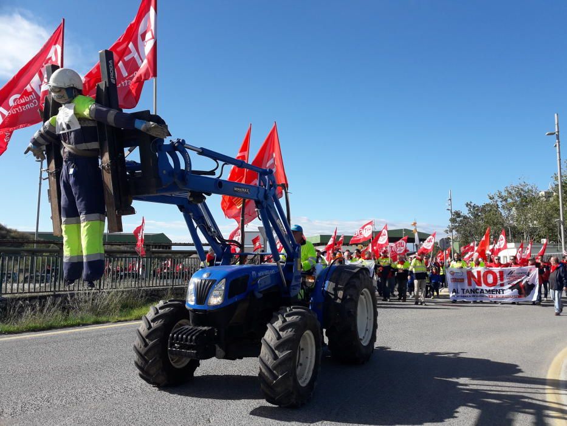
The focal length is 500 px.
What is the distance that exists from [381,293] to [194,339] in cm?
1498

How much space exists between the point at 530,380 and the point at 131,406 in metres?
4.73

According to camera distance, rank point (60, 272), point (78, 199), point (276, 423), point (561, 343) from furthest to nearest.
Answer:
point (60, 272) → point (561, 343) → point (276, 423) → point (78, 199)

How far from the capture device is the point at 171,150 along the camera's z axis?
4.33 m

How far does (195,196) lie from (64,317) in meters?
6.95

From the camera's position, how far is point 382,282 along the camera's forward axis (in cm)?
1841

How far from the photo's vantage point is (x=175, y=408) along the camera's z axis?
15.9ft

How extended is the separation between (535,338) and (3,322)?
33.6 ft

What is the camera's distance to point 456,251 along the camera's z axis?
37.4m

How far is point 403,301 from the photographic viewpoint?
60.6 feet

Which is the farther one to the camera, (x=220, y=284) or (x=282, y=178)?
(x=282, y=178)

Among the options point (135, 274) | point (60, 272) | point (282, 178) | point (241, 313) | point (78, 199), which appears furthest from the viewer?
point (282, 178)

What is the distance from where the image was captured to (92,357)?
6.92 meters

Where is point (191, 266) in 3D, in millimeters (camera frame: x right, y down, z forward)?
(-2778, 1599, 14891)

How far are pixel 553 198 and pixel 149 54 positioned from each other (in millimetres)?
42745

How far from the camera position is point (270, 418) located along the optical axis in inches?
182

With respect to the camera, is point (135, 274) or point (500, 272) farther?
point (500, 272)

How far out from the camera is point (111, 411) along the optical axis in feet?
15.4

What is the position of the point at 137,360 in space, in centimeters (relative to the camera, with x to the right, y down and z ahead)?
(-161, 162, 544)

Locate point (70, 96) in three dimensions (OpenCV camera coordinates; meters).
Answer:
(-1.63, -0.89, 3.79)

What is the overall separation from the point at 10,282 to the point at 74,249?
7833 millimetres

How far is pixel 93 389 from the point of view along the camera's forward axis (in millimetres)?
5383

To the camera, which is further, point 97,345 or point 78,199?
point 97,345
